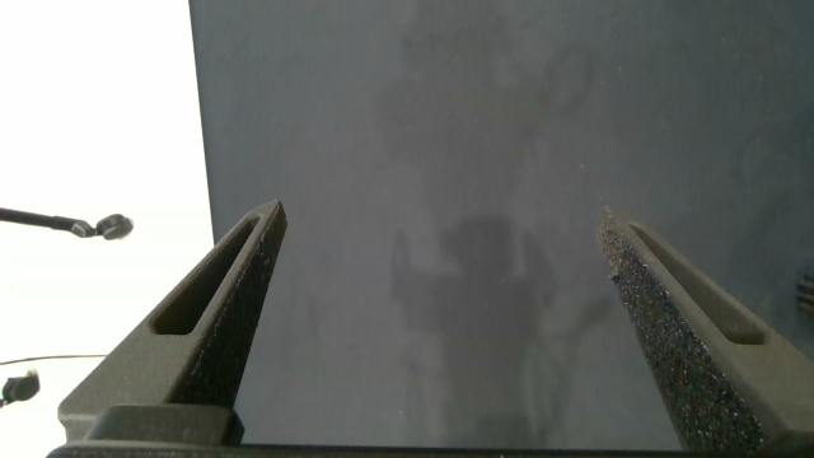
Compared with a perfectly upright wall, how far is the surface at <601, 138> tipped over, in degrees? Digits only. 90
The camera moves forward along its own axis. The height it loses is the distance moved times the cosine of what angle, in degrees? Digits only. 10
